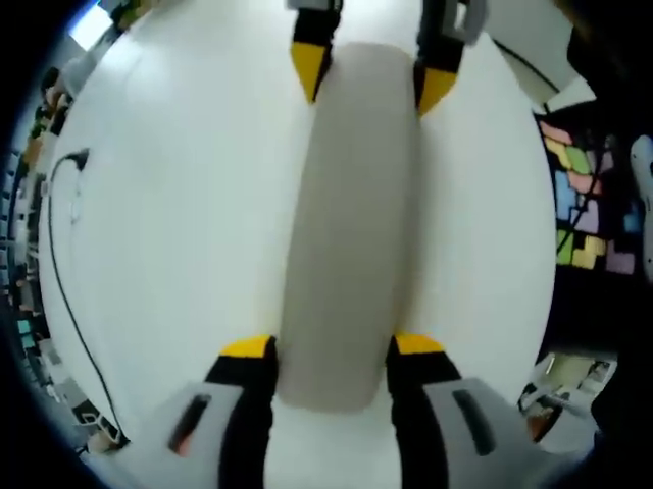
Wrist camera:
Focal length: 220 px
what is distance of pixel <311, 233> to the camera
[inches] Roughly 3.7 inches
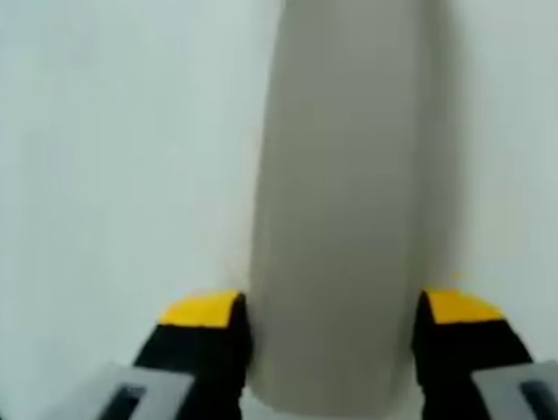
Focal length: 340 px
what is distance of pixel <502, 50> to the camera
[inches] Roughly 4.6 inches
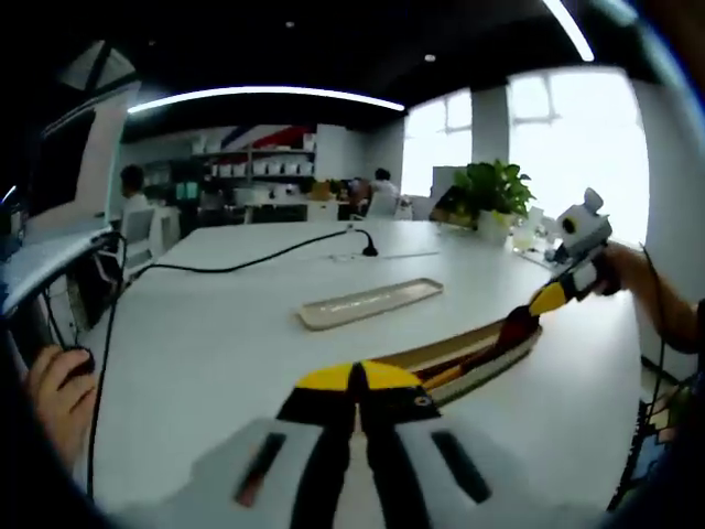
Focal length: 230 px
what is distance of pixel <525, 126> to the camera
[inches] Roughly 71.5 inches
